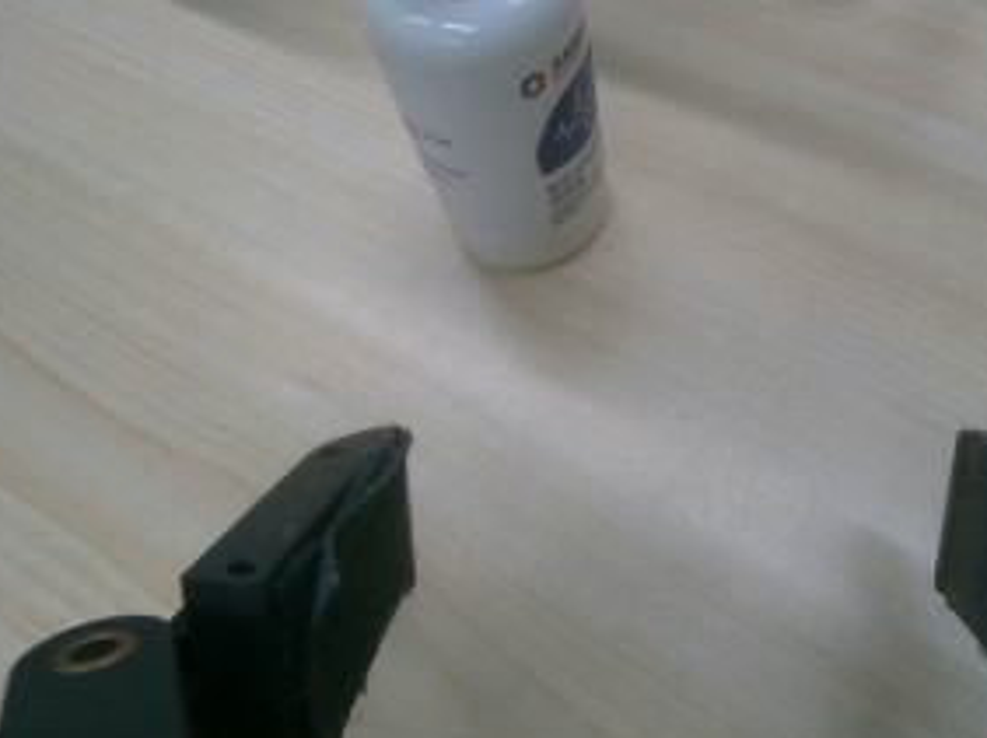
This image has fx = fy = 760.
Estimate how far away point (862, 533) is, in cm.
11.9
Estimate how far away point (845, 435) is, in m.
0.125
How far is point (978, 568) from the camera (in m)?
0.086
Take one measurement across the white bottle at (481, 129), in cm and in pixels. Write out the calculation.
True size ≈ 2.8 cm
Edges: (413, 138), (598, 116)
Size in pixels = √((598 − 413)² + (138 − 116)²) = 186 px
